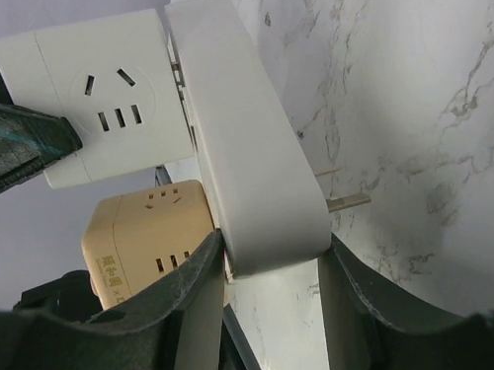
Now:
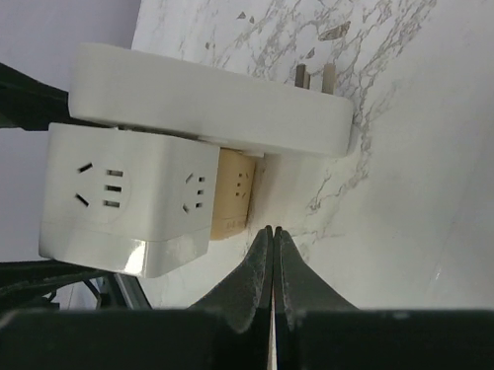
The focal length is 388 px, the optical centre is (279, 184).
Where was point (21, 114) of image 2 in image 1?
moved
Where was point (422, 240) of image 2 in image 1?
out of view
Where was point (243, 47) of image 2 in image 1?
out of view
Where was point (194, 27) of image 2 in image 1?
out of view
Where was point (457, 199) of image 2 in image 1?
out of view
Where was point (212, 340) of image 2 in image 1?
on the gripper
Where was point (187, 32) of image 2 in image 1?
out of view
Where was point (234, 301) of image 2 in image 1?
on the gripper
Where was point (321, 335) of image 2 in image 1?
on the gripper
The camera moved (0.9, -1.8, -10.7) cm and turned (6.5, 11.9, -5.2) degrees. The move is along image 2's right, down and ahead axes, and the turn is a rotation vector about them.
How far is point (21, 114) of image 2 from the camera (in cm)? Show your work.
Same point in image 1: it moved, so can't triangulate
Depth by eye ≈ 18.8 cm
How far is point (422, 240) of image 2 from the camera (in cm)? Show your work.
Same point in image 1: out of view, so can't triangulate
Depth by eye ≈ 17.1 cm
